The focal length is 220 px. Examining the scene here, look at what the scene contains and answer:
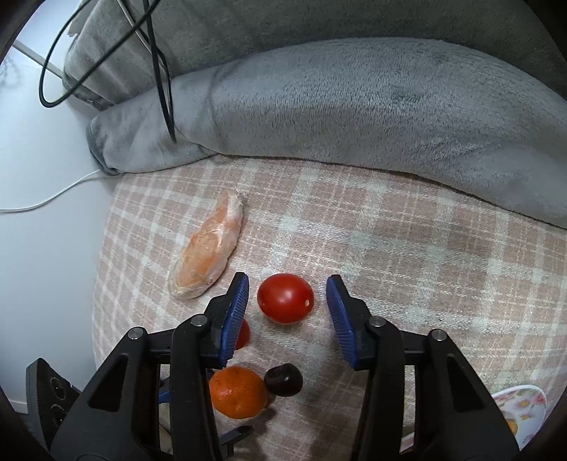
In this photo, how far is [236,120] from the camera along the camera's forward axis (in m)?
0.131

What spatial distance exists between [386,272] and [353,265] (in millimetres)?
21

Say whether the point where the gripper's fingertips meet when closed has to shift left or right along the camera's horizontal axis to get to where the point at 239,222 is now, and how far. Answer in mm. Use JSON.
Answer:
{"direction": "left", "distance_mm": 34}

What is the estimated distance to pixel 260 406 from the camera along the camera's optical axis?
104 millimetres

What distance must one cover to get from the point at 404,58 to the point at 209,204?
176mm

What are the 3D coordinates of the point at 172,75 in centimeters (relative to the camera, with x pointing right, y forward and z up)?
(-10.8, 15.3, 14.2)

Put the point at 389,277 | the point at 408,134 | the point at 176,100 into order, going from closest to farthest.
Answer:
the point at 408,134 < the point at 389,277 < the point at 176,100

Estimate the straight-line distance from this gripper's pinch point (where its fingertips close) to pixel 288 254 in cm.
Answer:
2.2

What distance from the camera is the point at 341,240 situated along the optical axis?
133 millimetres

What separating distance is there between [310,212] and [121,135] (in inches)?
10.43

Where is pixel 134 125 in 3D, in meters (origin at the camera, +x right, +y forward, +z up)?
(-0.181, 0.197, 0.119)

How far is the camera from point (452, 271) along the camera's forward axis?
0.101 metres

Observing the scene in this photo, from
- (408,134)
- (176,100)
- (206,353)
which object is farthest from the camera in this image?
(176,100)

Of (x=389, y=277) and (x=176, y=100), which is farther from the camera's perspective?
(x=176, y=100)

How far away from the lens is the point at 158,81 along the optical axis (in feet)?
0.290

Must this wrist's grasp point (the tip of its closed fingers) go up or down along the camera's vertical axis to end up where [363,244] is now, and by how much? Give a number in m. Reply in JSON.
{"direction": "up", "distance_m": 0.024}

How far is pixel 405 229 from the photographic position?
119 mm

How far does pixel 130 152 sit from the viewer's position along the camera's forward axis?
221 millimetres

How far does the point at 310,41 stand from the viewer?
9.7 cm

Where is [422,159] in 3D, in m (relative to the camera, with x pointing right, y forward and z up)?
(0.077, 0.100, 0.036)

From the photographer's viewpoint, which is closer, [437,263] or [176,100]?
[437,263]

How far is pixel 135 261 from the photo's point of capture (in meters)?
0.207

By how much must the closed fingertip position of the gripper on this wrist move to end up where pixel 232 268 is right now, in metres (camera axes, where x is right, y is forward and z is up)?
(-0.040, 0.028, 0.003)

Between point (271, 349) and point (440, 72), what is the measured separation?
0.628ft

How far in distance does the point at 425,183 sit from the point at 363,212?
48mm

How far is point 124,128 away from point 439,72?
317mm

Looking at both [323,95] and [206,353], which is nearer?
[206,353]
